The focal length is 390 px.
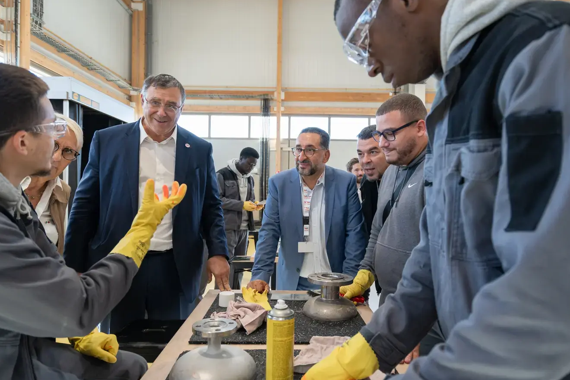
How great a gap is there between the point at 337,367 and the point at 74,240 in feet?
6.39

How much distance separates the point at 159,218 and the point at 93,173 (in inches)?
38.0

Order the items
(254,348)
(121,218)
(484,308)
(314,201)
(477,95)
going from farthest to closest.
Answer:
(314,201), (121,218), (254,348), (477,95), (484,308)

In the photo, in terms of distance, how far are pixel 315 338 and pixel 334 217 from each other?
1386mm

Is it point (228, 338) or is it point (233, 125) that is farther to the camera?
point (233, 125)

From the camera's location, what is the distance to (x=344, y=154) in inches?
376

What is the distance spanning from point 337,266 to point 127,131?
5.29ft

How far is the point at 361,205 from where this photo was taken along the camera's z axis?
2982 millimetres

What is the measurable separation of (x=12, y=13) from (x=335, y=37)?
598 cm

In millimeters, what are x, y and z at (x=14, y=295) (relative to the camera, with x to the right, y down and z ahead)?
(-693, 270, 1031)

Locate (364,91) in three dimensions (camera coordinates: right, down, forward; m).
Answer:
(1.84, -2.27, 8.88)

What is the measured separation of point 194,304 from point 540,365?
7.49ft

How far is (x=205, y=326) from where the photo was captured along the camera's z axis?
1103mm

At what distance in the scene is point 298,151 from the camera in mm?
2778

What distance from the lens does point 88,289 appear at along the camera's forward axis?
1216 mm

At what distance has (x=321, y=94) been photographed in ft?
29.2

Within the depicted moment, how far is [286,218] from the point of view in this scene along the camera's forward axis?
2.71 m

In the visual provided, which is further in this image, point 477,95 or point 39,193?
point 39,193

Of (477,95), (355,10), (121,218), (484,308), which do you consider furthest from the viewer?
(121,218)

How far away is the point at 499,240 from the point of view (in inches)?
21.1

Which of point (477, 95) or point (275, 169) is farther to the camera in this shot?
point (275, 169)

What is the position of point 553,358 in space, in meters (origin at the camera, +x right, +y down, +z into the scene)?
(0.34, 0.21, 0.47)

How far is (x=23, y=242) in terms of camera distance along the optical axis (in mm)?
1069
